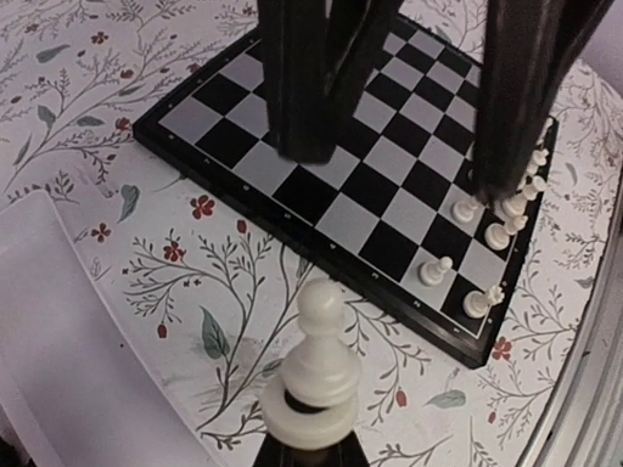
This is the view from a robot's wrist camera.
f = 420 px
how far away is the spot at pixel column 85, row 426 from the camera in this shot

Somewhere near 19.0 centimeters.

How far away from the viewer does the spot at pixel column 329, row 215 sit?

Maybe 26.1 centimeters.

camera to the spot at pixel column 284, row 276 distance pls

It's roughly 25.5 centimeters from the lens.

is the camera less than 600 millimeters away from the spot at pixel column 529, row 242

Yes.

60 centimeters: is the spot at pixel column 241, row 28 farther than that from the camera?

No.

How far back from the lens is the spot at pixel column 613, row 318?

I'd estimate 29.9 centimeters.

